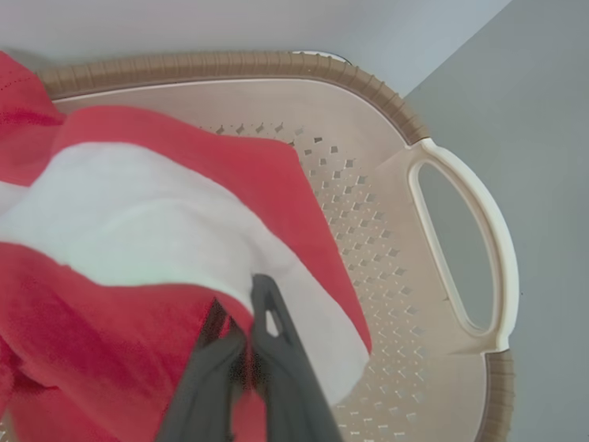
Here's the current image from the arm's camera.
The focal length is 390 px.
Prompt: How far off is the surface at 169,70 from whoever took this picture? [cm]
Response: 16.0

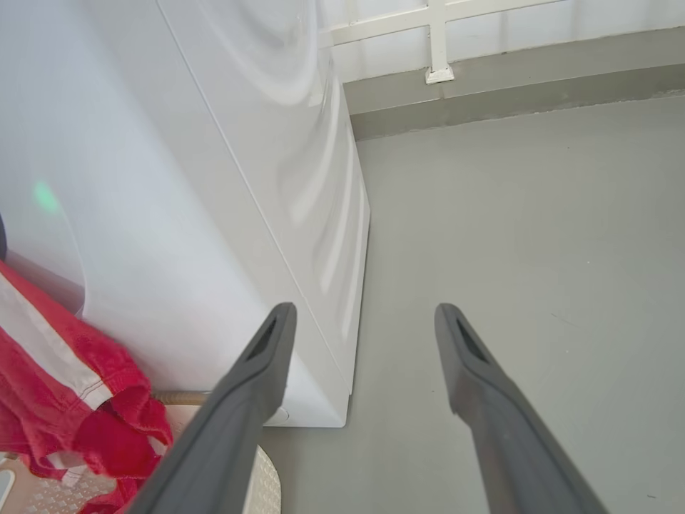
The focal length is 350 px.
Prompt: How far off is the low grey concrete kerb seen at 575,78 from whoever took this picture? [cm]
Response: 67.6

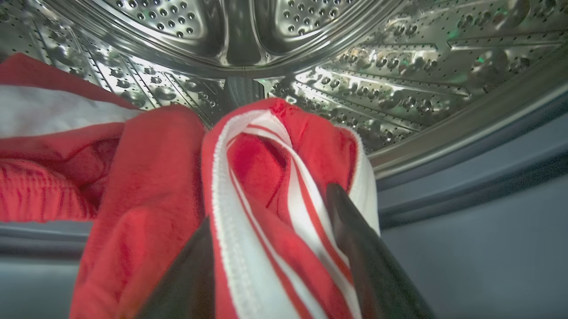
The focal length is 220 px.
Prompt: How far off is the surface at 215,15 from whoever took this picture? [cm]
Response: 30.4

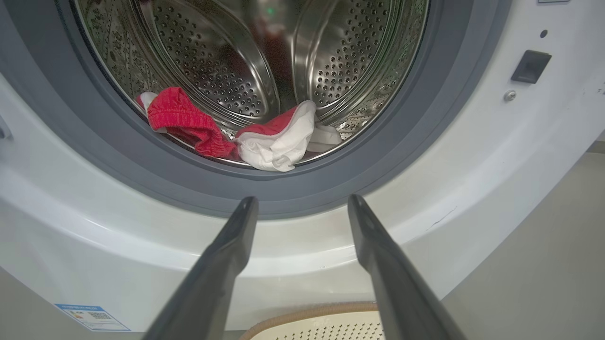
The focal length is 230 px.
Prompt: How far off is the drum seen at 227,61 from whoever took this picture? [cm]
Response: 47.1

